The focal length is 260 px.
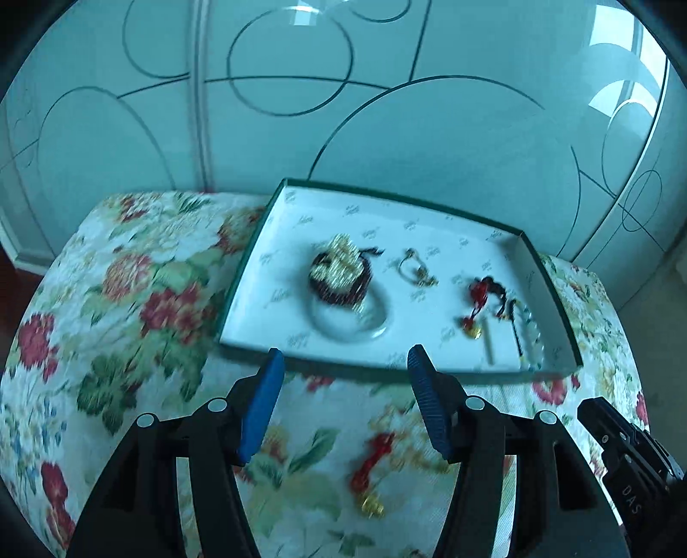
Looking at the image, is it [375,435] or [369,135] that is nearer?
[375,435]

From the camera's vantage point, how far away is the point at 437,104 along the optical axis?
0.249 meters

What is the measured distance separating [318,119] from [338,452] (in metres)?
0.341

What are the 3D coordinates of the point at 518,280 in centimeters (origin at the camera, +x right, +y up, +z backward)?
(22.3, 0.8, -29.0)

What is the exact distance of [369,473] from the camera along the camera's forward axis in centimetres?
14.2

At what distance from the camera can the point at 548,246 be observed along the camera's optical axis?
403 mm

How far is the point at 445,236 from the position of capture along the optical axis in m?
0.317

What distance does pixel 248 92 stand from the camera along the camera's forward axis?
24.1 centimetres

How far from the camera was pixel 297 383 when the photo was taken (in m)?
0.177

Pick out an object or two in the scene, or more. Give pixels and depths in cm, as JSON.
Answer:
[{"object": "green tray", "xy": [387, 371], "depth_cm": 16.4}, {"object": "gold pendant", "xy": [371, 506], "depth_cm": 12.5}, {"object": "floral cloth", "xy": [129, 301], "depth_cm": 18.8}]

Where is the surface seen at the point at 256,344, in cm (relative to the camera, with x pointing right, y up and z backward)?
(-6.8, -4.4, -18.9)

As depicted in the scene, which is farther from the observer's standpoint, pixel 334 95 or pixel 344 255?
pixel 334 95

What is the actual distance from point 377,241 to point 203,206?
0.730 ft

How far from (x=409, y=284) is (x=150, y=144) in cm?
42.4

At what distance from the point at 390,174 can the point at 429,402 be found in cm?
31.4

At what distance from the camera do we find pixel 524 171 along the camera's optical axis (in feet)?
0.980

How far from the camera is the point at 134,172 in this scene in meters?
0.305

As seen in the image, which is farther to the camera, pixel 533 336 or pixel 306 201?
pixel 306 201
